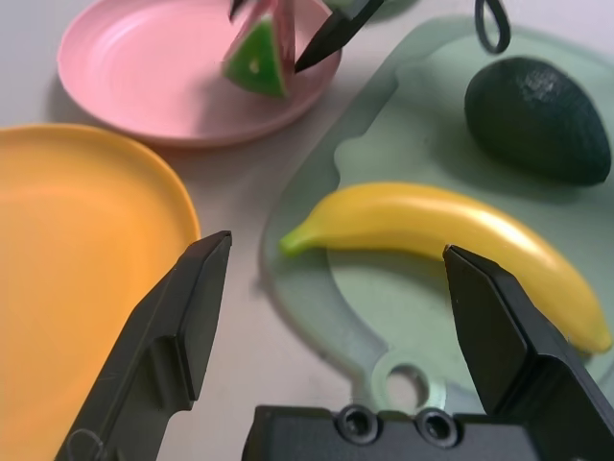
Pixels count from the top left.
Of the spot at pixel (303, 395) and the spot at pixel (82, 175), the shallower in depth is the spot at pixel (303, 395).
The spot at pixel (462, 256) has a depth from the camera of 111 millimetres.
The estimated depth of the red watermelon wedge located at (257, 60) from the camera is 218 millimetres.
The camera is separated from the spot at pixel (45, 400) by 165 millimetres.
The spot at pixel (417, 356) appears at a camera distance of 168 millimetres.
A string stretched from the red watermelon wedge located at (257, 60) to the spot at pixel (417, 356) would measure 180 millimetres.
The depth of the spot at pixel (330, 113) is 261 millimetres.
